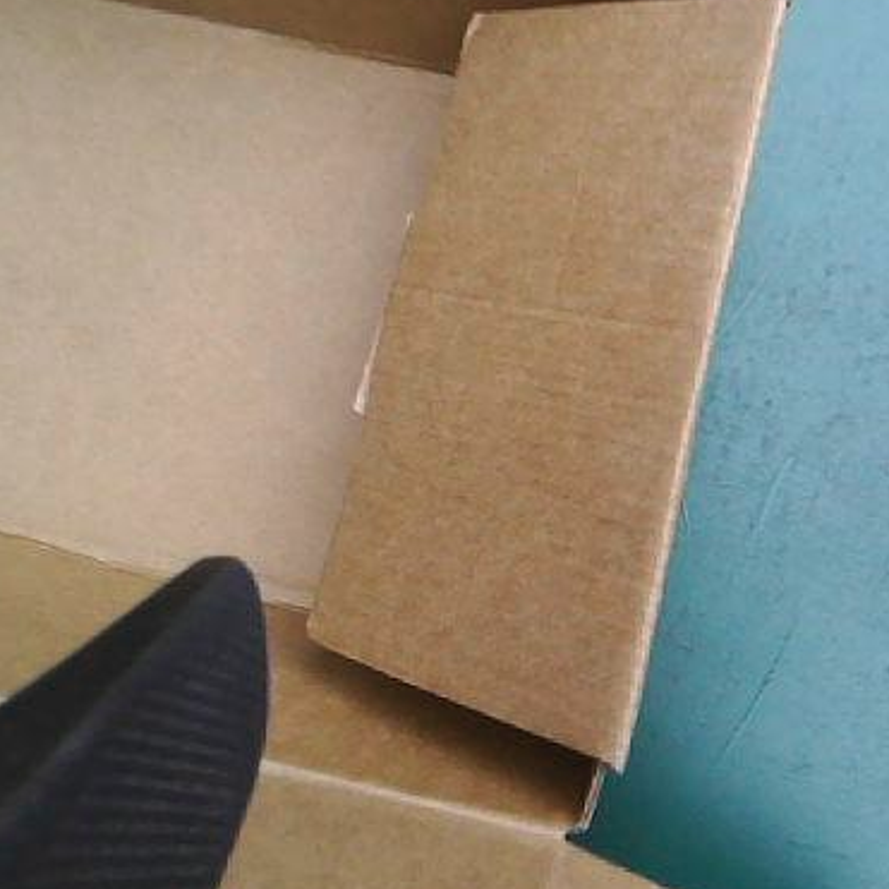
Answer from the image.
(1) The box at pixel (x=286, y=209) closer than 10 cm to the fingertips? True or false?
Solution: false
